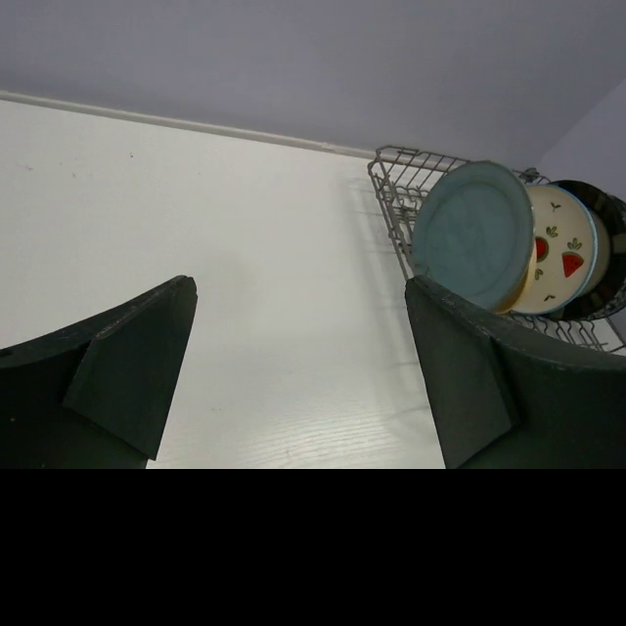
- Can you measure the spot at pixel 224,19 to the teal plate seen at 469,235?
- Estimated: 18.6 in.
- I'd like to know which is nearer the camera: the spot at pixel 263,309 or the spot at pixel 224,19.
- The spot at pixel 263,309, it seems.
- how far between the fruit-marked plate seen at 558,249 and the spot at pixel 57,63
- Around 31.4 in.
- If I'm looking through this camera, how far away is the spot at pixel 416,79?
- Roughly 27.7 in from the viewpoint.
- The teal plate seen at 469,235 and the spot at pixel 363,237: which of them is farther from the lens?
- The spot at pixel 363,237 is farther.
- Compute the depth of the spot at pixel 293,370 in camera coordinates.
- That's 17.5 in.
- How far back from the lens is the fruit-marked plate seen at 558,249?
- Estimated at 22.4 in.
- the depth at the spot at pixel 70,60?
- It's roughly 22.1 in from the lens.
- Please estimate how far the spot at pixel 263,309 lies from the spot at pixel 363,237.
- About 8.7 in apart.
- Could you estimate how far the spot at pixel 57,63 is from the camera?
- Depth: 22.1 in.
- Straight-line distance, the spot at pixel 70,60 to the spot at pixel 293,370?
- Approximately 21.7 in.
